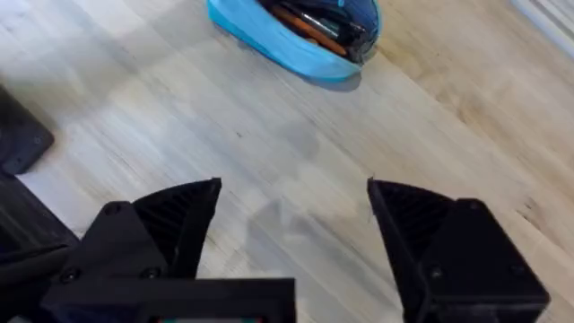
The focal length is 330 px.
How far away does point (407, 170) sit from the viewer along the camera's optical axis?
16.93 inches

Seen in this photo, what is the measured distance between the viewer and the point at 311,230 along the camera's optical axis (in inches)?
16.65

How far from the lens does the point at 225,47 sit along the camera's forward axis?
452mm

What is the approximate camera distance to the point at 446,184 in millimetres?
427

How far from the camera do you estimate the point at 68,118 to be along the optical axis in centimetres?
44.4

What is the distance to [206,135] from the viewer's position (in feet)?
1.439

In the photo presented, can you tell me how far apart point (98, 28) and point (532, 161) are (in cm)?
61.4

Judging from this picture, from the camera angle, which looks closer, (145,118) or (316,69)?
(316,69)

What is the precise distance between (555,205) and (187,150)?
1.586 feet

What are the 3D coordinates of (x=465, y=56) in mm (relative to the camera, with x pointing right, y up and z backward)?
(236, 135, -446)

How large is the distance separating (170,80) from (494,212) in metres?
0.462

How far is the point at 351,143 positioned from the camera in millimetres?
435

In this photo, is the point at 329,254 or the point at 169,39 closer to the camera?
the point at 329,254

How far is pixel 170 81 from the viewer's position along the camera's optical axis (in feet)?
1.468

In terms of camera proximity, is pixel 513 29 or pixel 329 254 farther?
pixel 513 29

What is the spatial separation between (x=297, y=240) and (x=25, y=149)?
0.374 meters

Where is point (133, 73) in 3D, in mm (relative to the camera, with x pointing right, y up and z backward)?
(-217, 114, -449)

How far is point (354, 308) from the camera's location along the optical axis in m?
0.411

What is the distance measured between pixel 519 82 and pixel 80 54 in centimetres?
60.1

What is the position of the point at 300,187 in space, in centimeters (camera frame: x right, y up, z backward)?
(1.1, -4.1, -42.9)

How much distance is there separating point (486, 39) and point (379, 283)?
35.7 cm
